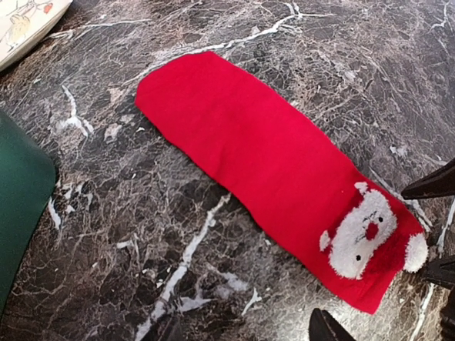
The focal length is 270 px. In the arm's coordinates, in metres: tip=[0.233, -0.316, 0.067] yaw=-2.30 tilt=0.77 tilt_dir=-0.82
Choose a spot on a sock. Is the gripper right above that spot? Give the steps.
Sock: pixel (348, 230)
Spot straight below the gripper: (236, 307)
Gap right in the image ≈ 0.068 m
Gap up in the image ≈ 0.042 m
Image right, in the arm's axes = (cos(yaw), sin(yaw)) = (cos(-2.30), sin(-2.30)) = (-0.666, -0.746)
Image up, in the arm's axes = (-sin(yaw), cos(yaw)) = (0.746, -0.666)
Move = gap right × image right + gap up × image up = 0.068 × (-0.666, -0.746) + 0.042 × (0.746, -0.666) = (-0.014, -0.079) m
Target = tip + move = (0.233, -0.316) + (-0.014, -0.079) = (0.219, -0.395) m
Length of the move = √((-0.014)² + (-0.079)²) = 0.080 m
Lined up (within 0.02 m)? 0.080 ≥ 0.02, so no
